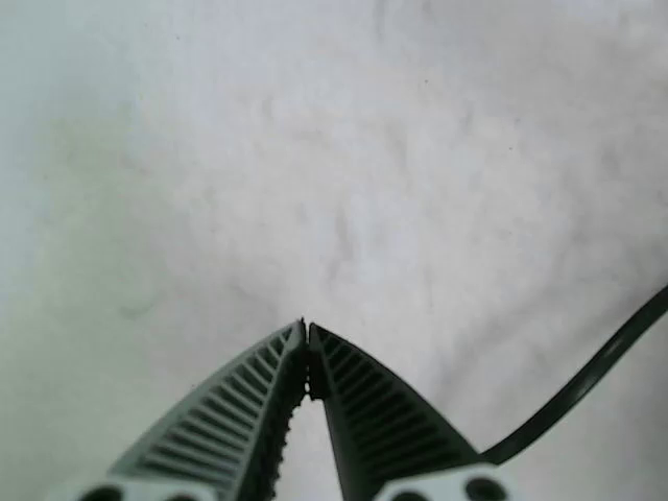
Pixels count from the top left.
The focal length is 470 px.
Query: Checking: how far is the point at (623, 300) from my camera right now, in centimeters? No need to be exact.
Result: Approximately 14 centimeters.
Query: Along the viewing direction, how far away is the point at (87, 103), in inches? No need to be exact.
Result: Approximately 7 inches.
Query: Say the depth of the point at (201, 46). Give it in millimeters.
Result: Approximately 169 millimeters.
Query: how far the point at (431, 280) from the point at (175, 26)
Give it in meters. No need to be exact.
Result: Approximately 0.13 meters.
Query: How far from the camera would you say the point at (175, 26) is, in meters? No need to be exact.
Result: Approximately 0.17 meters.
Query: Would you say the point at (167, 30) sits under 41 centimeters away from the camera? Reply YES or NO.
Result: YES.
